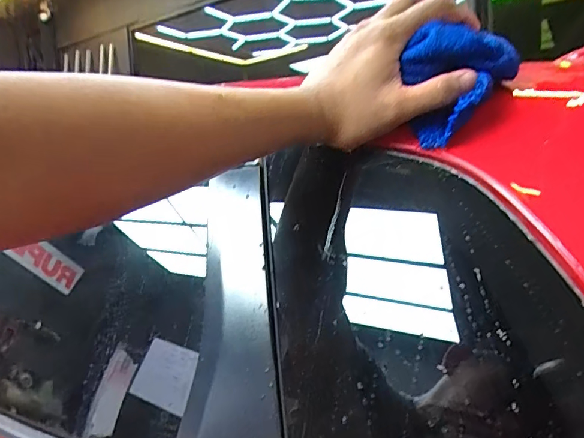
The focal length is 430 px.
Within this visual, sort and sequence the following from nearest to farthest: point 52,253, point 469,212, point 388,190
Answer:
point 469,212
point 388,190
point 52,253

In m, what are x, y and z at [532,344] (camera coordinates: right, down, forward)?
(0.142, 0.074, 0.254)

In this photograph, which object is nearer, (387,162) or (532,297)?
(532,297)

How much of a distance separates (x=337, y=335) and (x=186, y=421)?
0.167 metres

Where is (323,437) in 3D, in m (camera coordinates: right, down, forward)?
(0.022, 0.151, 0.296)

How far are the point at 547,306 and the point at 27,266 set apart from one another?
2.113m

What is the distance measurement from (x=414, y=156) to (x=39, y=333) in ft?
6.109

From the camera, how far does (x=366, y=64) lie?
326 millimetres

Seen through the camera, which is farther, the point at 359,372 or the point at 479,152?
the point at 479,152

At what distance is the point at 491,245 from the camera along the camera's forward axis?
0.919 ft

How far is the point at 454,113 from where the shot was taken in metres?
0.307

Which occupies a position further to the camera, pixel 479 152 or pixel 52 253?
pixel 52 253

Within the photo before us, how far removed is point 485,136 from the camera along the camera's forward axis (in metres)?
0.329

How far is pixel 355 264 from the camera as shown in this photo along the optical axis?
1046 mm

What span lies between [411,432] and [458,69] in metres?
0.252

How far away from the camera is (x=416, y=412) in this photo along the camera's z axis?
27.3cm

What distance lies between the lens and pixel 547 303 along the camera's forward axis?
0.255 m

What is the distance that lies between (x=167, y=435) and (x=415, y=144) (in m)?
0.338

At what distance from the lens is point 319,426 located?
0.298 m

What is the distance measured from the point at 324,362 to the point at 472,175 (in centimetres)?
17.2

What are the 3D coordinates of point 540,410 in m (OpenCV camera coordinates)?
(0.140, 0.108, 0.242)

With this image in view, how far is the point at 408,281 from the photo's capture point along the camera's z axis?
3.467ft

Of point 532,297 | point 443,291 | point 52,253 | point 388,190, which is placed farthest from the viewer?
point 52,253
